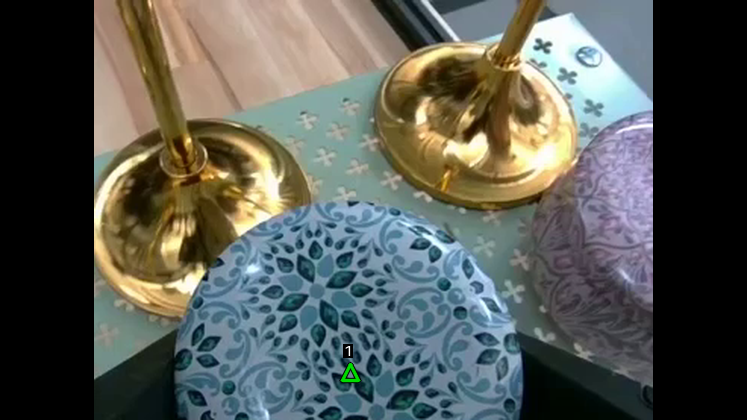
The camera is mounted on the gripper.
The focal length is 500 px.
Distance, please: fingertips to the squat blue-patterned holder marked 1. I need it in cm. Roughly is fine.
The fingertips are 3 cm from the squat blue-patterned holder marked 1.
